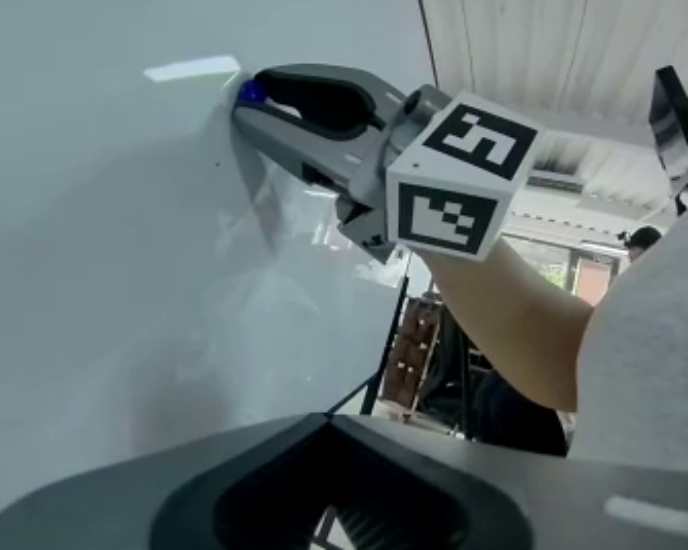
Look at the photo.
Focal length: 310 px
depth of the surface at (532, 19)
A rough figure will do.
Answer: 1.5 m
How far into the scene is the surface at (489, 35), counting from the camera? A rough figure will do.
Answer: 1.7 m
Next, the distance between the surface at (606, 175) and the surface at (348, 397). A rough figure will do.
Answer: 4.0 m
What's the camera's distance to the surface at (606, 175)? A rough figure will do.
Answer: 2.9 m
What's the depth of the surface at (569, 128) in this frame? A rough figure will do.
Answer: 2.2 m
